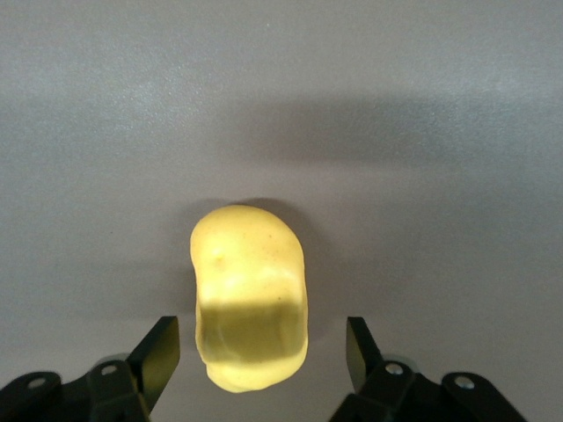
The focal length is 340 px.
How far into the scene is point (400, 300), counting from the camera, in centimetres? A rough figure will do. 19 centimetres
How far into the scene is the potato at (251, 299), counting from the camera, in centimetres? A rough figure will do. 15 centimetres
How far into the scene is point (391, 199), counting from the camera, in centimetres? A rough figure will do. 17 centimetres
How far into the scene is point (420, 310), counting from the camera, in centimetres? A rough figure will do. 19 centimetres
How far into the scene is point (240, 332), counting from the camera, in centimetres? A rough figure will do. 15 centimetres
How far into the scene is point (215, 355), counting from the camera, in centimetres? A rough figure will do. 15 centimetres
